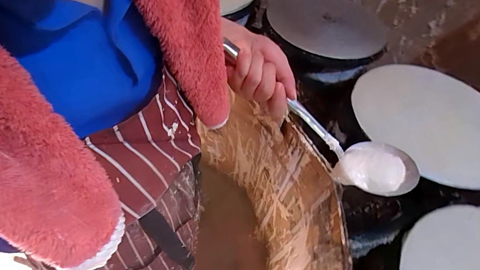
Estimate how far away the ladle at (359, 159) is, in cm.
38.1
